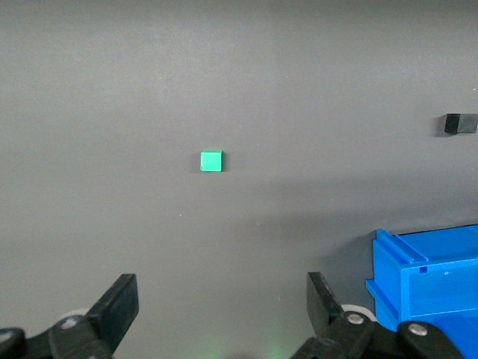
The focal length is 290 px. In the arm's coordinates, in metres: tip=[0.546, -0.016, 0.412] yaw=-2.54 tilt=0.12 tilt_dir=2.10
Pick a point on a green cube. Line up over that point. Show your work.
Green cube: at (211, 157)
Going straight down, the gripper lands at: (237, 171)
Offset right in the image ≈ -0.047 m
Offset up in the image ≈ 0.032 m
Image right, in the arm's axes = (cos(yaw), sin(yaw)) = (cos(-2.54), sin(-2.54)) = (-0.824, -0.566)
Image up, in the arm's axes = (-sin(yaw), cos(yaw)) = (0.566, -0.824)
Move = offset right * image right + offset up * image up = -0.047 * (-0.824, -0.566) + 0.032 * (0.566, -0.824) = (0.057, 0.000) m
Target = tip + move = (0.546, -0.016) + (0.057, 0.000) = (0.603, -0.016) m
Distance to move = sqrt(0.057^2 + 0.000^2) = 0.057 m
Lined up before moving (within 0.02 m)? 0.057 >= 0.02, so no
